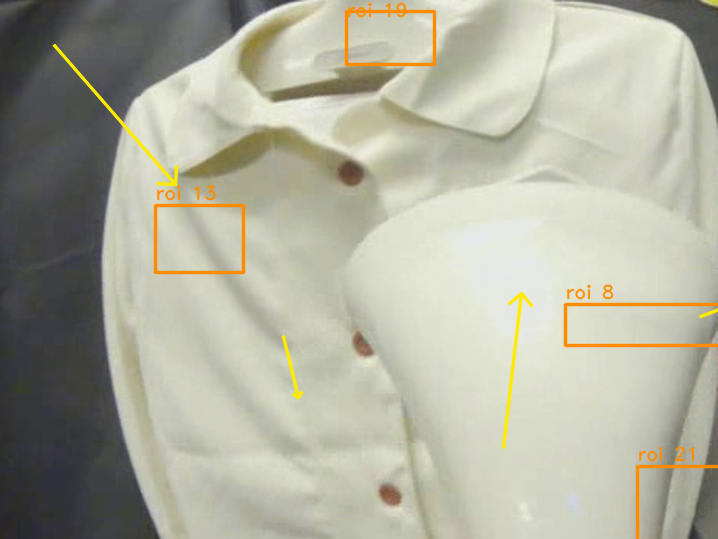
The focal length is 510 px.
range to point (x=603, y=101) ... 9 in
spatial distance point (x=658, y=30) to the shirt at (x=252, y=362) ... 13 in
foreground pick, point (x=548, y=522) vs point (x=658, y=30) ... Point (x=548, y=522)
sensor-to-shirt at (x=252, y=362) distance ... 12 in
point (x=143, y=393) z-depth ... 14 in
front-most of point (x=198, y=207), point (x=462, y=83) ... Point (x=462, y=83)
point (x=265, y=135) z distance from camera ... 11 in
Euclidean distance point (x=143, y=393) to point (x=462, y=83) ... 12 in
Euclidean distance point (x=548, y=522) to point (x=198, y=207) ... 11 in
